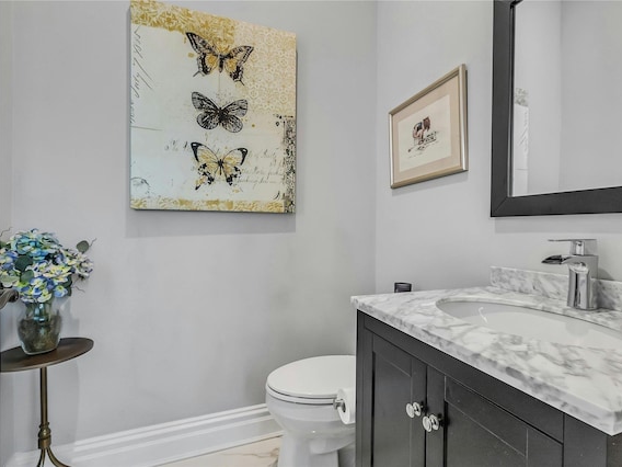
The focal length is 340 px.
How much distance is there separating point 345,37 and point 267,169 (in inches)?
33.5

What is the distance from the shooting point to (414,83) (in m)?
1.55

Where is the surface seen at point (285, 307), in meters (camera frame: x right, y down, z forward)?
(-0.13, 0.37, 1.72)

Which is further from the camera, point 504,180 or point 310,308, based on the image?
point 310,308

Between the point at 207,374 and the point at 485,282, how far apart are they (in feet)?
4.14

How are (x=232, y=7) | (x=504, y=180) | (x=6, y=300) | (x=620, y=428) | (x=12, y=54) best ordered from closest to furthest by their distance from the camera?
(x=620, y=428) < (x=6, y=300) < (x=504, y=180) < (x=12, y=54) < (x=232, y=7)

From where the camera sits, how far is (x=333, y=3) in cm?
178

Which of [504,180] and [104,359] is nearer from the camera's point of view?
[504,180]

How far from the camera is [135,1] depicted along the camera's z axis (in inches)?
56.5

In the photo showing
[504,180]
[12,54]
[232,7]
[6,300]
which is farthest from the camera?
[232,7]

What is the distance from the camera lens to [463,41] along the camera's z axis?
127 cm

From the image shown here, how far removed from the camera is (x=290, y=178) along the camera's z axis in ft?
5.47

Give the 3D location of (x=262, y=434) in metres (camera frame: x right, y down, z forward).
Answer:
(-0.23, 0.97, 1.65)

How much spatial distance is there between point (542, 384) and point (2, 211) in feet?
5.50

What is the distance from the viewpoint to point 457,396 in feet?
1.90

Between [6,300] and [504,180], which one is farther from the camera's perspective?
[504,180]

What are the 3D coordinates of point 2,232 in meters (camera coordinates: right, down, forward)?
(-1.13, 0.00, 1.29)

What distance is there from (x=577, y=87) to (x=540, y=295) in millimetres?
575

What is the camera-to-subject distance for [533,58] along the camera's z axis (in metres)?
1.01

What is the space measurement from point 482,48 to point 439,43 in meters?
0.25

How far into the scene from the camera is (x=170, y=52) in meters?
1.48

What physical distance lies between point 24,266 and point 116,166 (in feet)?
1.65

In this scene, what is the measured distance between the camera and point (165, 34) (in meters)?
1.48
